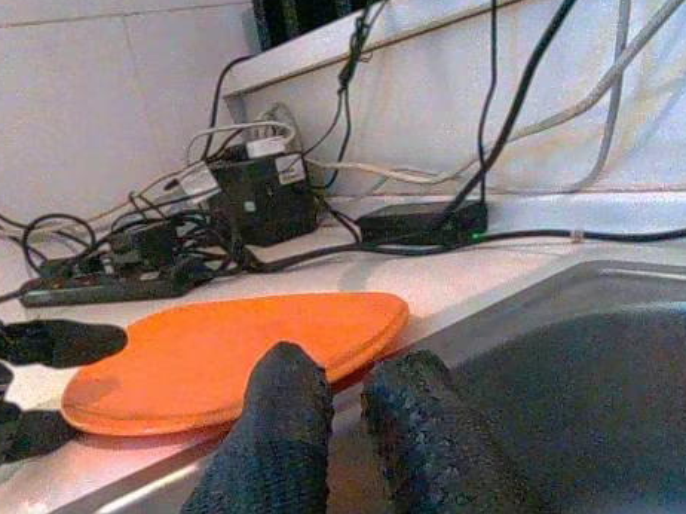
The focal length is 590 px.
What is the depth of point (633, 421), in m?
0.37
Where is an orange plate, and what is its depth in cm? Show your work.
Position in the image: (180, 375)
Endpoints: (67, 388), (401, 329)
Size in pixels = √((401 − 67)² + (388 − 329)²) = 339 px
Actual size ≈ 21.9 cm
Depth = focal length × actual size / size in pixels = 590 × 21.9 / 339 = 38.1 cm
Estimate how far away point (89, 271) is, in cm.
70.3
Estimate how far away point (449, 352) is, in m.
0.36
